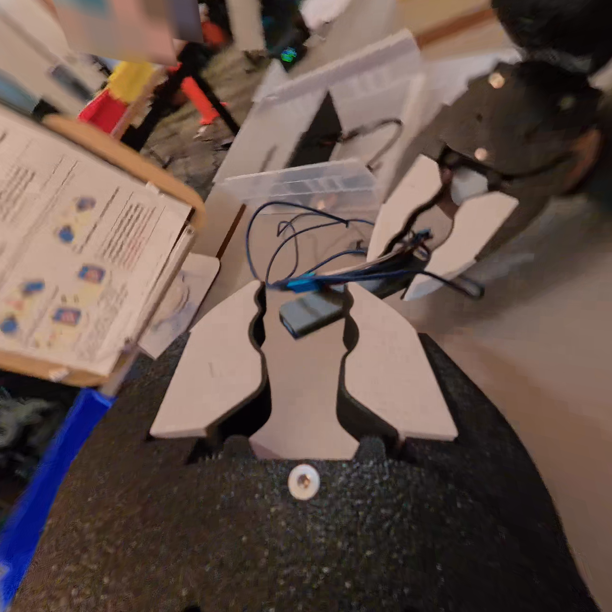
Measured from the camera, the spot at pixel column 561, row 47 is 0.109 m away.
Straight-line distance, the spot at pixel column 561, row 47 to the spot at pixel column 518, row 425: 0.243 m.
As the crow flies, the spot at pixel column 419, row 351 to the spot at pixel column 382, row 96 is 0.484 m.
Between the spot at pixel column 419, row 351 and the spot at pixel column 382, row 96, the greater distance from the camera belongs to the spot at pixel column 382, row 96.
